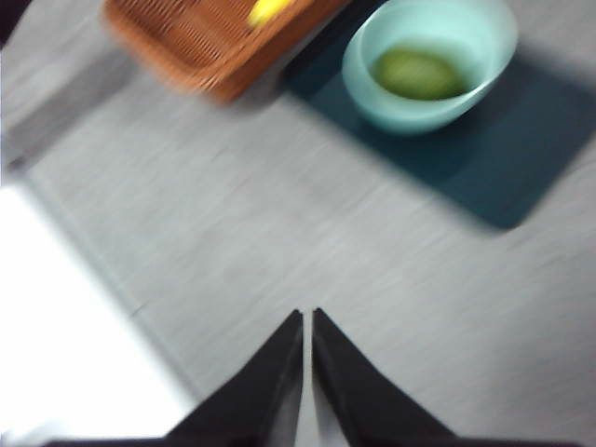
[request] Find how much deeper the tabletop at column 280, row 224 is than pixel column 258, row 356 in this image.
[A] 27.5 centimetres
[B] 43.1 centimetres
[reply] A
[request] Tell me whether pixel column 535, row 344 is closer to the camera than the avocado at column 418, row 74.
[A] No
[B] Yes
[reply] B
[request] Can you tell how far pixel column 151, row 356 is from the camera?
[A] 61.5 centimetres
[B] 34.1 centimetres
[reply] B
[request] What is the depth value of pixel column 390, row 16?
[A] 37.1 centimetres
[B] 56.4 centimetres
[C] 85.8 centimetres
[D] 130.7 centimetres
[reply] A
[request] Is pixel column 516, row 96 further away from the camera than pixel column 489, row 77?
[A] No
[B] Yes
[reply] B
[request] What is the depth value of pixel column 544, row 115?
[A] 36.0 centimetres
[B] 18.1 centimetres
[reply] A
